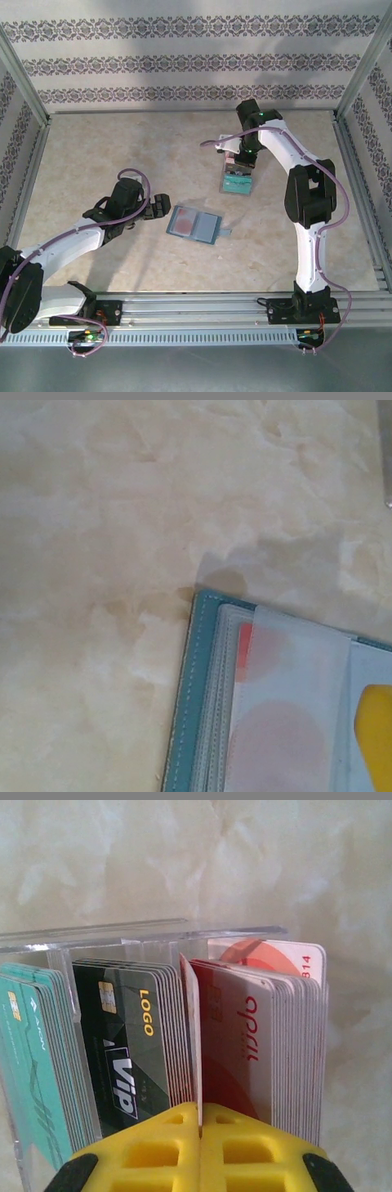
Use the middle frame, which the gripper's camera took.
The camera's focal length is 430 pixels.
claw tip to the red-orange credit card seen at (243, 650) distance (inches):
4.4
